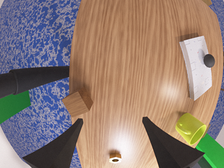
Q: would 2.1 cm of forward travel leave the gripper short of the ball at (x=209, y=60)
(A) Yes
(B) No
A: (A)
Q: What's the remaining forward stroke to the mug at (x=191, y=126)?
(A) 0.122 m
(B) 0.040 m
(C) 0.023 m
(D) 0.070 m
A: (C)
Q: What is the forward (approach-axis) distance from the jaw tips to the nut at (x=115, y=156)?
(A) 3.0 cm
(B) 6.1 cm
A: (B)
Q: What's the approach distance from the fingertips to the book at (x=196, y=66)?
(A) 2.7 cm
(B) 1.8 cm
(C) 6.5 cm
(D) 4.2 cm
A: (C)
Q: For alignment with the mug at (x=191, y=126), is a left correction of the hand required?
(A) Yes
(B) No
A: (B)
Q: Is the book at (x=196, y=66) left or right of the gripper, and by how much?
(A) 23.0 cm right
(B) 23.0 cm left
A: (A)
